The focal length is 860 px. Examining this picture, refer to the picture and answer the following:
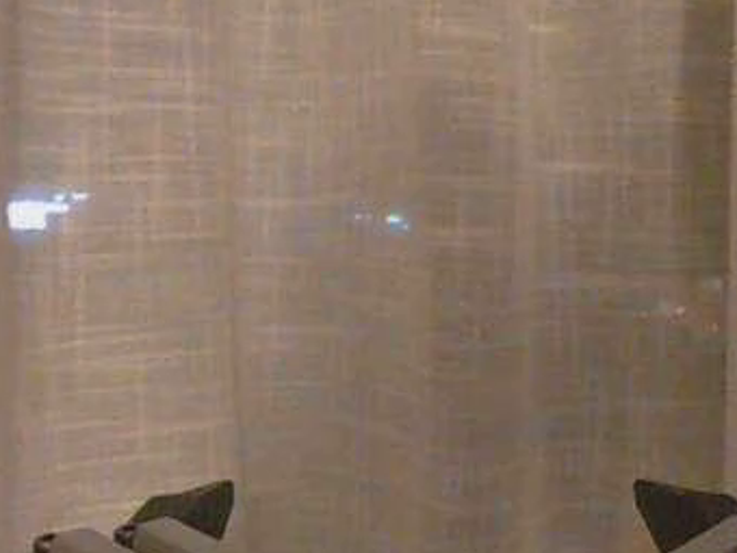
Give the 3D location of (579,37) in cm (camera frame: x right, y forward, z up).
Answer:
(13.8, 55.5, 15.5)

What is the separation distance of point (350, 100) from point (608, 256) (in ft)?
0.664

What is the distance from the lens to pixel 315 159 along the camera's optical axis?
1.942 feet

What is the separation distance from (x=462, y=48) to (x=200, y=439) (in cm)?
29.3

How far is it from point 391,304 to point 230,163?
0.468 ft

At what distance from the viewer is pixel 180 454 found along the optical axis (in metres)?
0.537

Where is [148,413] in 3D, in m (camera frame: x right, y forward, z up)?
(-0.136, 0.530, -0.085)

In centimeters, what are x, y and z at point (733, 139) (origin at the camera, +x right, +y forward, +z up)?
(21.0, 48.5, 7.8)

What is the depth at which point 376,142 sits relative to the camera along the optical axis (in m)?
0.559

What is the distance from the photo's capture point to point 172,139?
1.761ft

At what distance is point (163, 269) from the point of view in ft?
1.754

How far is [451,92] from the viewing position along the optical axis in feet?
1.722

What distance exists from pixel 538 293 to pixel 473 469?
0.404 ft

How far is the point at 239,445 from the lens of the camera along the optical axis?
0.560 meters

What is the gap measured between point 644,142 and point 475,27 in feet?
0.446

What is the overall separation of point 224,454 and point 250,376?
0.061 m

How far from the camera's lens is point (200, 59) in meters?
0.546

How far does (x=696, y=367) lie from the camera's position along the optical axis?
1.849 feet
